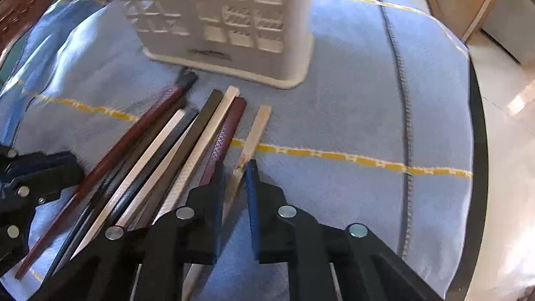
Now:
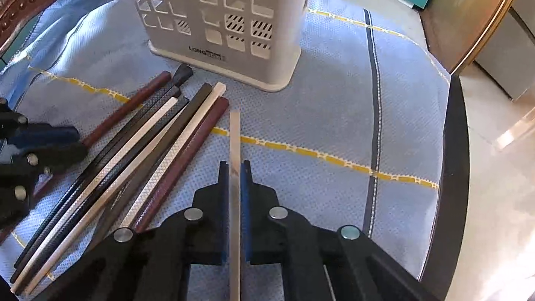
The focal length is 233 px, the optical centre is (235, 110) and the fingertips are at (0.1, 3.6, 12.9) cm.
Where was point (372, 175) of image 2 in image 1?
[406, 172]
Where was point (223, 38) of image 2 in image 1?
[225, 35]
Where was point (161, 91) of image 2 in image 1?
[166, 102]
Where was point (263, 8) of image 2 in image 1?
out of view
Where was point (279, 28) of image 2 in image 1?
[289, 14]
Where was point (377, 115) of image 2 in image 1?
[403, 103]
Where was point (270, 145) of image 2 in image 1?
[293, 152]
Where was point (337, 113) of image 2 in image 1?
[361, 105]
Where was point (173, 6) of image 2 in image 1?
[163, 5]
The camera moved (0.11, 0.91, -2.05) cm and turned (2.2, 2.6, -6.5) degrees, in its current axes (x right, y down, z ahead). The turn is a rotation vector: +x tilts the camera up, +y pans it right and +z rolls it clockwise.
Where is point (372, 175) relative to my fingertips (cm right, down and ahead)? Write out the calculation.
In image 1: (406, 172)
Lens distortion: too large to triangulate
Depth ≈ 13.4 cm
Right of the camera ≈ 9.4 cm
Down from the camera ≈ 4.5 cm
From the fingertips = (right, down, depth) - fingertips = (9.4, 4.5, 13.4) - (0.1, 3.6, 12.9) = (9.3, 0.9, 0.5) cm
Between the fingers? no
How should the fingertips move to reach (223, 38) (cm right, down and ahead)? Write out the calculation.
In image 1: (225, 35)
Lens distortion: small
With the camera's turn undone = (225, 35) rotated by (-2.2, -2.6, 6.5) degrees = (223, 43)
Disparity in y = 43 - 38 = 5 px, too small to triangulate
Depth ≈ 15.1 cm
Right of the camera = (x - centre x) · depth / focal length = (223 - 235) · 15.1 / 233 = -0.8 cm
Down from the camera = (y - centre y) · depth / focal length = (38 - 110) · 15.1 / 233 = -4.7 cm
From the fingertips = (right, down, depth) - fingertips = (-0.8, -4.7, 15.1) - (0.1, 3.6, 12.9) = (-0.9, -8.3, 2.2) cm
Between the fingers? no
